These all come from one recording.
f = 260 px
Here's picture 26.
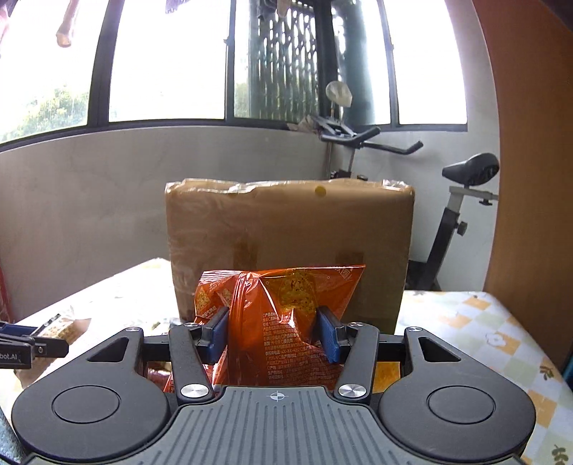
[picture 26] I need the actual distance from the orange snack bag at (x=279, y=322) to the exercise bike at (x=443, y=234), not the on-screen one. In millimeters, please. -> 982
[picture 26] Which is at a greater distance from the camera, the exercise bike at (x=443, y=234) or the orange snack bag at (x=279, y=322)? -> exercise bike
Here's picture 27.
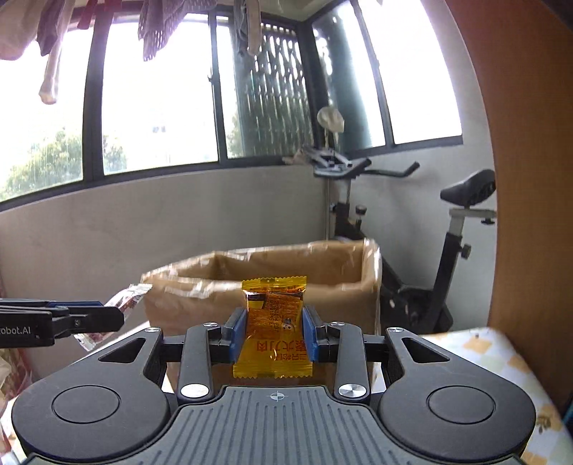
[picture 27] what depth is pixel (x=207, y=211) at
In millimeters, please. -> 1301
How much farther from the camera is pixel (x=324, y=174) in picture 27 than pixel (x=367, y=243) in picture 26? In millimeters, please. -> 782
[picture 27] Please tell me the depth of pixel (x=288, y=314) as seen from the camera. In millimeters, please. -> 130
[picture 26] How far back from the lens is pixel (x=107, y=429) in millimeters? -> 38
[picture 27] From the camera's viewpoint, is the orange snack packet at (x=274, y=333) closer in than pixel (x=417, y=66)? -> Yep.
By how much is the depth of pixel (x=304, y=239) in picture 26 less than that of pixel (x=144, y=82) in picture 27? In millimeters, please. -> 908
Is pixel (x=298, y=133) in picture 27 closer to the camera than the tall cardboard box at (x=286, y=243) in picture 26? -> Nope.
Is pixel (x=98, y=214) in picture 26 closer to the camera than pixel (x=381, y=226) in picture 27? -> Yep.
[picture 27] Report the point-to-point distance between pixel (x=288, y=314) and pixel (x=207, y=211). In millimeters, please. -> 1243
